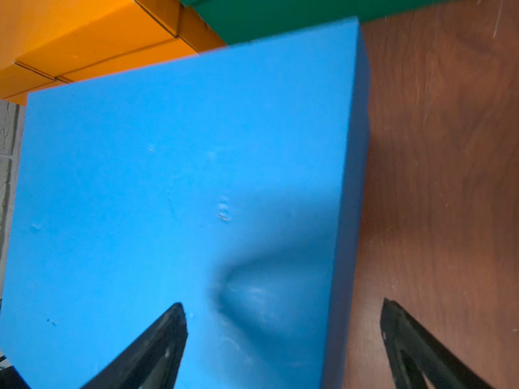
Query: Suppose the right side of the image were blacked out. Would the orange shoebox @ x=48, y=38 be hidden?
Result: No
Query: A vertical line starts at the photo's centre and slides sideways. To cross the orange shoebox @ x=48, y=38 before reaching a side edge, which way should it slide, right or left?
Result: Left
